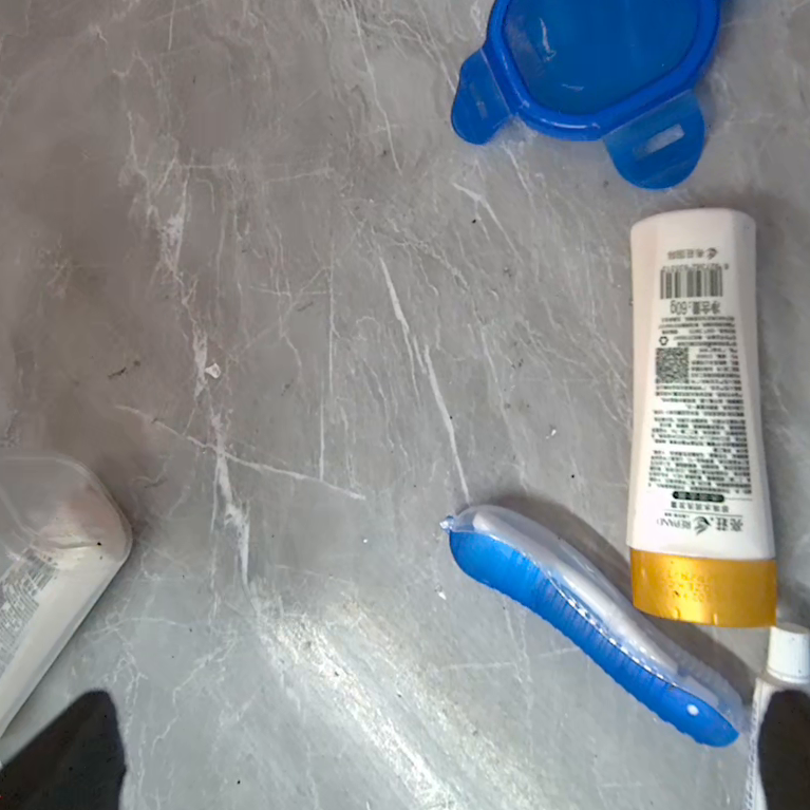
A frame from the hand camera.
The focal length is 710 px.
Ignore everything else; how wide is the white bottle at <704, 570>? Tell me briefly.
For the white bottle at <704, 570>, the width is 1.4 inches.
